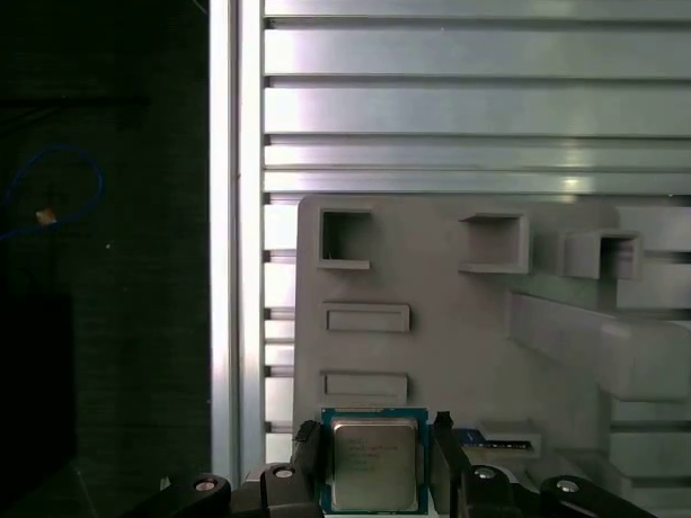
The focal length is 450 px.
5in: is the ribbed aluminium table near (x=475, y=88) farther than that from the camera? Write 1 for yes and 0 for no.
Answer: 1
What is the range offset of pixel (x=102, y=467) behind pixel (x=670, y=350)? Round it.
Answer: 40in
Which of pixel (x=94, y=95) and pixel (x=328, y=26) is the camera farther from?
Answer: pixel (x=94, y=95)
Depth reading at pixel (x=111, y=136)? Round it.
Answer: 46in
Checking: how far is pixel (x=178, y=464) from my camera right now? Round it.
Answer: 46in
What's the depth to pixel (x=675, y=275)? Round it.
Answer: 12in
